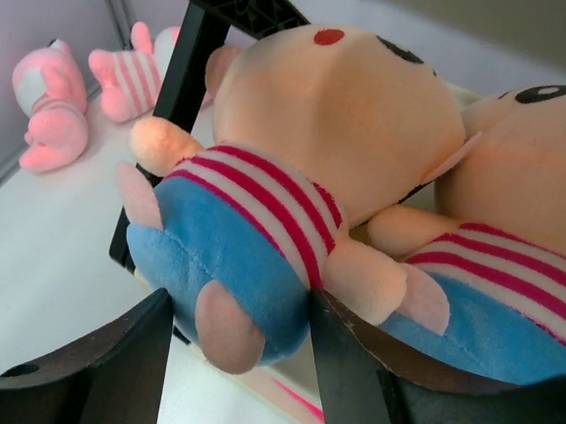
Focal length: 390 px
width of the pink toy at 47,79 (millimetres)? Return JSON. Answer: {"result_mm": 87}
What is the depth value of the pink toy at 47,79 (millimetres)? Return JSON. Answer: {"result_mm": 491}
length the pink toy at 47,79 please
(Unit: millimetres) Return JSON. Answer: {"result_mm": 161}
